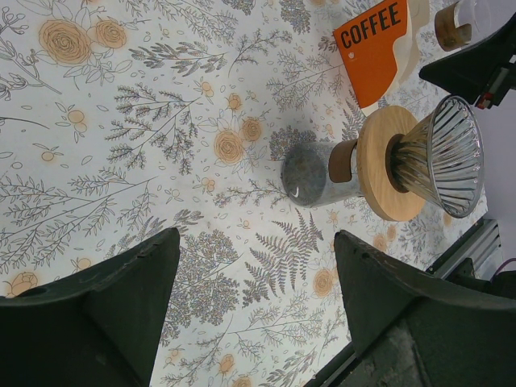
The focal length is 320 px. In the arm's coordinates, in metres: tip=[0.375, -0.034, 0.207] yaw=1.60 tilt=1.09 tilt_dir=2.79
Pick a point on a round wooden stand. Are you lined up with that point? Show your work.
Round wooden stand: pixel (393, 205)
Spot straight below the gripper: (141, 231)
Gap right in the picture ≈ 0.201 m
Gap up in the picture ≈ 0.028 m
Picture right, in the arm's axes = (cos(yaw), sin(yaw)) = (cos(1.60), sin(1.60)) = (-0.029, 1.000)
Picture up, in the arm's axes = (-sin(yaw), cos(yaw)) = (-1.000, -0.029)
Move = gap right × picture right + gap up × picture up = 0.201 × (-0.029, 1.000) + 0.028 × (-1.000, -0.029) = (-0.034, 0.200) m
Target = tip + move = (0.375, -0.034) + (-0.034, 0.200) = (0.341, 0.166) m
Distance to move = √((-0.034)² + 0.200²) = 0.203 m
Lined up (within 0.02 m)? 0.203 ≥ 0.02, so no
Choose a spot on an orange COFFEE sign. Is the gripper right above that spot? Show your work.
Orange COFFEE sign: pixel (366, 39)
Spot straight below the gripper: (141, 231)
Gap right in the picture ≈ 0.276 m
Gap up in the picture ≈ 0.270 m
Picture right, in the arm's axes = (cos(yaw), sin(yaw)) = (cos(1.60), sin(1.60)) = (-0.029, 1.000)
Picture up, in the arm's axes = (-sin(yaw), cos(yaw)) = (-1.000, -0.029)
Move = gap right × picture right + gap up × picture up = 0.276 × (-0.029, 1.000) + 0.270 × (-1.000, -0.029) = (-0.278, 0.268) m
Target = tip + move = (0.375, -0.034) + (-0.278, 0.268) = (0.097, 0.234) m
Distance to move = √((-0.278)² + 0.268²) = 0.386 m
Lined up (within 0.02 m)? 0.386 ≥ 0.02, so no
